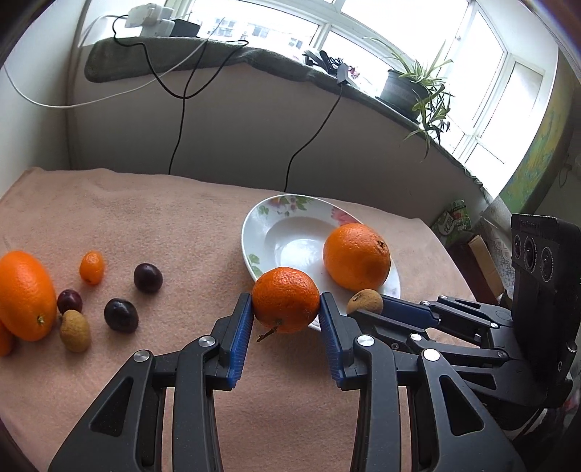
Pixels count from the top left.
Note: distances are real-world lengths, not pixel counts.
Query: Please compute the straight-line distance between the spot at pixel (434, 134) and the spot at pixel (265, 382).
Result: ~69 centimetres
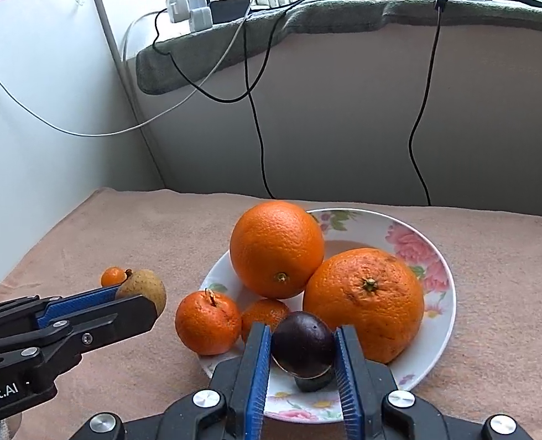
Query: Please compute the straight-line distance between the spot at pixel (469, 397) and the spot at pixel (326, 122).
Result: ~37 centimetres
